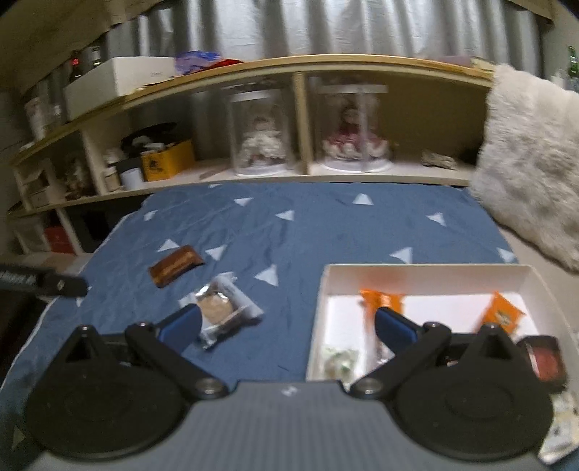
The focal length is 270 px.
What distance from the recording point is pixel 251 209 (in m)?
0.526

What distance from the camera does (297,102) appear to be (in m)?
0.536

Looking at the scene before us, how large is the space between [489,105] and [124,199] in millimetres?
1078

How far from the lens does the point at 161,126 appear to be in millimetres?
769

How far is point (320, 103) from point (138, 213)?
1.731 ft

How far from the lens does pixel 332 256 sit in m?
0.408

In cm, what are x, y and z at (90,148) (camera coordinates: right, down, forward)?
(-65.2, -32.0, 65.6)

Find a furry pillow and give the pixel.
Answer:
(532,159)

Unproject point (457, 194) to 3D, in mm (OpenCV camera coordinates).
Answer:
(379, -118, 517)

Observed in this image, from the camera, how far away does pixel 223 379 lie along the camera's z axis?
26.2 cm

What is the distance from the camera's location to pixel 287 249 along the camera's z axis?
0.429 meters

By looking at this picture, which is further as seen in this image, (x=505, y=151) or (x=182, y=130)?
(x=182, y=130)

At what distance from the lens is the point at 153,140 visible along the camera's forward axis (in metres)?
0.762

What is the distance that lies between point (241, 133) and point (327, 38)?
44.6cm

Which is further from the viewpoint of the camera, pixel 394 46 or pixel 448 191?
pixel 394 46

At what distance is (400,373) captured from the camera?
0.198 feet

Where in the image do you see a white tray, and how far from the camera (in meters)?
(427,270), 0.314 meters

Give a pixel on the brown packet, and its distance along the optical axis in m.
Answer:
(176,265), 0.396 m

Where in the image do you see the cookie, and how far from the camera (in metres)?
[224, 308], 0.309 metres

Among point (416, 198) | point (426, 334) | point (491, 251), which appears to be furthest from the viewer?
point (416, 198)

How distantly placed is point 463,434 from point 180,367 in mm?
69
